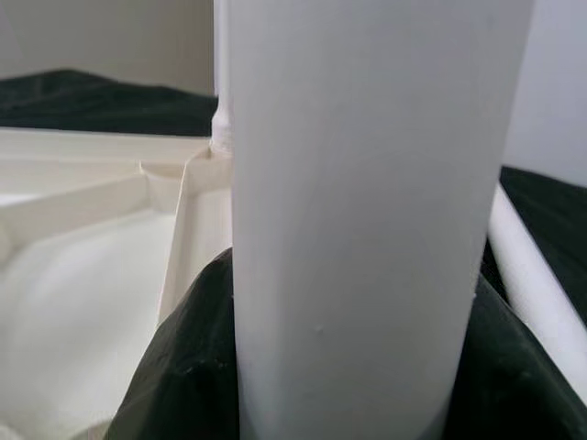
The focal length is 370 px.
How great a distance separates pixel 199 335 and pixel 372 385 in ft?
0.093

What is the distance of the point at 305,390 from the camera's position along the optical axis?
0.182ft

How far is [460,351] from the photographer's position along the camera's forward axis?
59mm

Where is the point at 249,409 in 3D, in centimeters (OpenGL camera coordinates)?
(-0.7, -3.2, -6.0)

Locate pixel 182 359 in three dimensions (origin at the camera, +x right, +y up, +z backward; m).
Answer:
(-0.017, -0.022, -0.056)

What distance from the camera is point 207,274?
72 millimetres

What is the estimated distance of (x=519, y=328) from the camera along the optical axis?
0.200 feet

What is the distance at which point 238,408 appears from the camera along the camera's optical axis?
0.062 m

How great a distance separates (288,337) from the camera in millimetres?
55

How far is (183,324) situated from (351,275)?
3.0cm

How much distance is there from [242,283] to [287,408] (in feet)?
0.067

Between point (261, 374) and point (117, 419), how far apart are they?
0.022 m

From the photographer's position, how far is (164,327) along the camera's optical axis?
64mm

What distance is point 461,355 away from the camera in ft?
0.194

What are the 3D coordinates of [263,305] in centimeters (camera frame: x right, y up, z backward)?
(-0.4, -1.3, -5.5)

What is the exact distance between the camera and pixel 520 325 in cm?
6.2

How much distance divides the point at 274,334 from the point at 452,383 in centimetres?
3.1
